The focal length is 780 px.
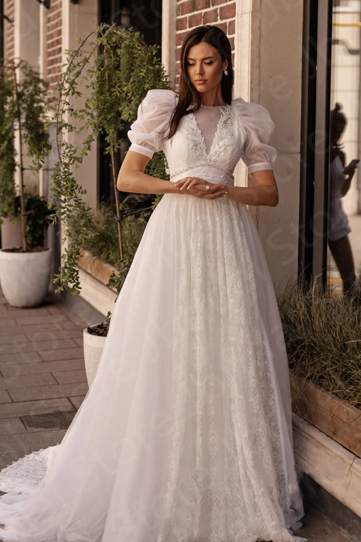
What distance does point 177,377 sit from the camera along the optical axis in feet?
9.50

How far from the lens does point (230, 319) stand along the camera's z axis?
294 centimetres

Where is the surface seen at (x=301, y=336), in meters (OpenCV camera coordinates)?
(0.53, 0.29, 3.42)

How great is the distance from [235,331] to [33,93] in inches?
183

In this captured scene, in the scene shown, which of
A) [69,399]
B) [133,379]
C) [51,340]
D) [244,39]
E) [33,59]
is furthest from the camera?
[33,59]

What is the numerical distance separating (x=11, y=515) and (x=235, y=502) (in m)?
0.87

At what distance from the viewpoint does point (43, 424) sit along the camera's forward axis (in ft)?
13.5

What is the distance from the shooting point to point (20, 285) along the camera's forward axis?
6.88 meters

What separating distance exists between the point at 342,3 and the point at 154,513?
259cm

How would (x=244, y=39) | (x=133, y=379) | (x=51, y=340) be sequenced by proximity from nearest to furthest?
(x=133, y=379) < (x=244, y=39) < (x=51, y=340)

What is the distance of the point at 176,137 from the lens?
9.97ft

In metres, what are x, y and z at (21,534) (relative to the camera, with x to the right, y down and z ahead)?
(-0.59, 0.97, 2.87)

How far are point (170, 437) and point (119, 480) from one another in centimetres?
24

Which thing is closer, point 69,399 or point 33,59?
point 69,399

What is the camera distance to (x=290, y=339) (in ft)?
11.3

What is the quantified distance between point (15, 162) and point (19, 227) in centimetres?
75

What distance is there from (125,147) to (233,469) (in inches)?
179

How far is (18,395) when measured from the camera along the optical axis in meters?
4.58

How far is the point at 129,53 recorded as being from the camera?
3.99 m

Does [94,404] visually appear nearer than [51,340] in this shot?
Yes

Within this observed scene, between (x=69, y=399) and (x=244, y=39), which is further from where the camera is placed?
(x=69, y=399)

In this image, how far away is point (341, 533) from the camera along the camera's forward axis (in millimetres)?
2959

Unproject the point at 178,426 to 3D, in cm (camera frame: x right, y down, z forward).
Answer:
(-1, 57, 285)
